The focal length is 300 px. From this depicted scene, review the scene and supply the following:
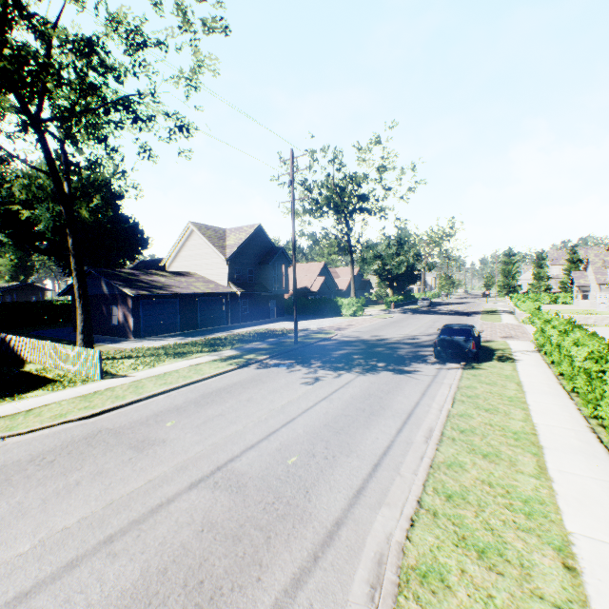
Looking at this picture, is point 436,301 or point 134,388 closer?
point 134,388

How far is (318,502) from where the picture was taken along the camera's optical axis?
16.9ft

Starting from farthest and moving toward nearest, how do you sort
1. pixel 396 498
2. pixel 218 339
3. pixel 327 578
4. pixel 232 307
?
pixel 232 307, pixel 218 339, pixel 396 498, pixel 327 578

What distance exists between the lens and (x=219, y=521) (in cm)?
476

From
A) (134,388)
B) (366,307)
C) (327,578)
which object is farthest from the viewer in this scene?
(366,307)

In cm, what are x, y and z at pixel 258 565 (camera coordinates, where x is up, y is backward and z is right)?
(-341, -398, -60)

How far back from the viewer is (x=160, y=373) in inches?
517

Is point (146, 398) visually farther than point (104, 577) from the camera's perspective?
Yes

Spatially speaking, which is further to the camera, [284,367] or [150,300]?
[150,300]

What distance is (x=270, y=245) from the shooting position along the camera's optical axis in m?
37.9

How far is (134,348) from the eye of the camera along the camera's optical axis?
64.0ft

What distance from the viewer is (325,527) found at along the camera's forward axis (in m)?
4.62

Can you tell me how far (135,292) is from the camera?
73.9 ft

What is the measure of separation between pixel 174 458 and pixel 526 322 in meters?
30.4

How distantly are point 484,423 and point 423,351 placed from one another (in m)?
9.41

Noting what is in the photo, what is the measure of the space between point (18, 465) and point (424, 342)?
1916cm

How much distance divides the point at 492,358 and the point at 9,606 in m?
16.6

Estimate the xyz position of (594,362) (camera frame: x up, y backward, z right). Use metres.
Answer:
(-1.47, -7.77, 7.40)

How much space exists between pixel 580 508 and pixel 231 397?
876 cm

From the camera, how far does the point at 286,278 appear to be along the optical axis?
39.0m

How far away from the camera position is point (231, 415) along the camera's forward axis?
8.80 metres

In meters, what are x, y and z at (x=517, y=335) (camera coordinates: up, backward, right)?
(-2.17, -21.33, 14.90)

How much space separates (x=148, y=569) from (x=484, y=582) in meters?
4.16
